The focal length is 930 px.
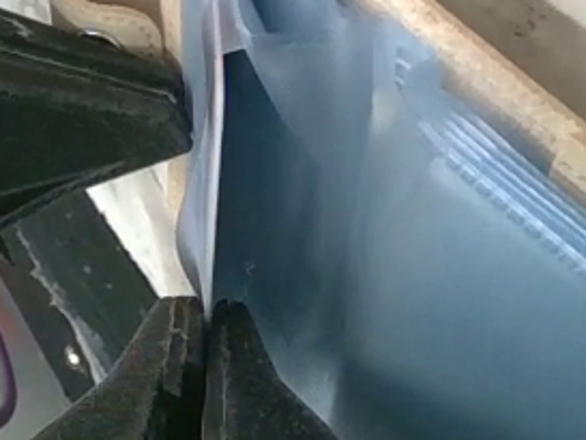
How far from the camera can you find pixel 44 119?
17.0 cm

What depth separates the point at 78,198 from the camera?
0.287 metres

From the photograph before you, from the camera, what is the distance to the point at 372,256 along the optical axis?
0.122 m

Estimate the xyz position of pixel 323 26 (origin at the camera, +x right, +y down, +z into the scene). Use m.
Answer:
(0.004, -0.027, 0.128)

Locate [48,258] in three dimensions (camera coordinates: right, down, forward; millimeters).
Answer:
(-89, 14, 336)

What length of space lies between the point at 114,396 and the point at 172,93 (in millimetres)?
87

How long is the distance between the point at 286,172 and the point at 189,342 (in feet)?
0.099

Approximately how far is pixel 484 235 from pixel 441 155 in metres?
0.011

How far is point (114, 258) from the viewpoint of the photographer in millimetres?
275

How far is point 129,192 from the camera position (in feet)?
0.805

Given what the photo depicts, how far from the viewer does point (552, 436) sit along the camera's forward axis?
0.107 meters

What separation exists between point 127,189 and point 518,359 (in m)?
0.156

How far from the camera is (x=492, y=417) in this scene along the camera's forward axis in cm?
11.3

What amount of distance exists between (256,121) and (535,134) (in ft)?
0.166

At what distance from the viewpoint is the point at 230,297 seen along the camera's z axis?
14.2 centimetres

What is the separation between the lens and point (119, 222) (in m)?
0.261

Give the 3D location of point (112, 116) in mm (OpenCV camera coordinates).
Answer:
(-34, -19, 171)
